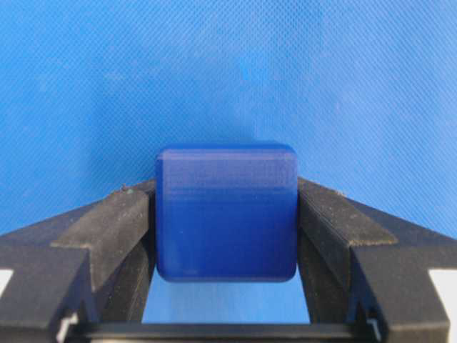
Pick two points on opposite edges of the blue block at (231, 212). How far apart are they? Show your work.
Actual size ≈ 4.1 cm
Opposite edges: (156, 212), (296, 212)
Size in the image = 296 - 156 = 140 px
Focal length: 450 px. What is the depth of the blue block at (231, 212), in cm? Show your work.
Depth = focal length * actual size / size in the image = 450 * 4.1 / 140 = 13.2 cm
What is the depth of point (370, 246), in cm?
9.3
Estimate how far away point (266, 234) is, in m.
0.133
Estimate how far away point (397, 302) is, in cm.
8.2
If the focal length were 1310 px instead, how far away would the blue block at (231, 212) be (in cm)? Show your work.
Depth = focal length * actual size / size in the image = 1310 * 4.1 / 140 = 38.4 cm
